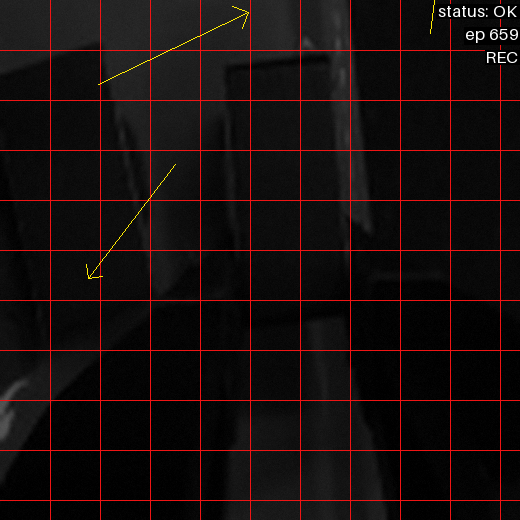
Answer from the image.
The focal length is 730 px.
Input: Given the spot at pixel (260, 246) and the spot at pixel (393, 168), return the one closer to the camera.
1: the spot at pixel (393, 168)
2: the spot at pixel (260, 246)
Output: 2: the spot at pixel (260, 246)
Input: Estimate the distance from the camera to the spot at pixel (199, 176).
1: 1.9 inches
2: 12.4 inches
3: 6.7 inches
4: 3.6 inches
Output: 3: 6.7 inches
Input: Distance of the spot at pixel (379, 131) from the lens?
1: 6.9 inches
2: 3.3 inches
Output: 1: 6.9 inches
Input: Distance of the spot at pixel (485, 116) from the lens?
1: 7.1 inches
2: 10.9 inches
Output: 1: 7.1 inches
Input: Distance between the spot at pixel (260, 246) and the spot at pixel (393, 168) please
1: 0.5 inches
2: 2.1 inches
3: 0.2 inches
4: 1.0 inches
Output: 2: 2.1 inches
